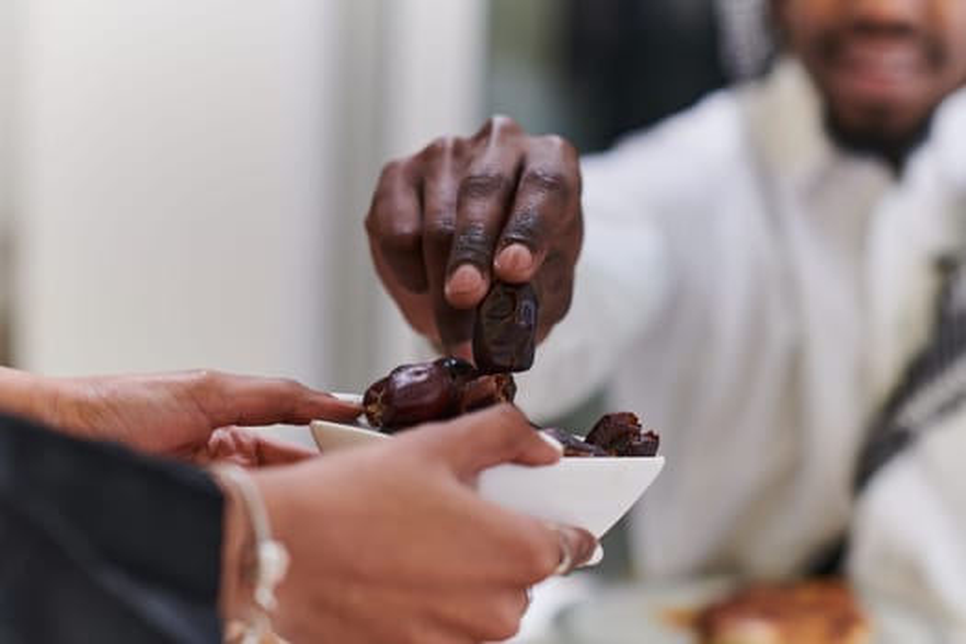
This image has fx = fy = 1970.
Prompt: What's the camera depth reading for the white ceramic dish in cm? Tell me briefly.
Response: That's 78.1 cm.

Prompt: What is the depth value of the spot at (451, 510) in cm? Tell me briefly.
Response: It's roughly 73.0 cm from the lens.

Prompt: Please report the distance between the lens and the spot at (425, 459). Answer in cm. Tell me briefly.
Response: 73.4 cm, roughly.

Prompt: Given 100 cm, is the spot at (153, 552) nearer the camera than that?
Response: Yes

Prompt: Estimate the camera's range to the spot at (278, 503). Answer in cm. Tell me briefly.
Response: Roughly 70.6 cm.

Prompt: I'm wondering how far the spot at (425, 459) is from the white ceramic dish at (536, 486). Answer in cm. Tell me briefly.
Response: Somewhere around 6.5 cm.

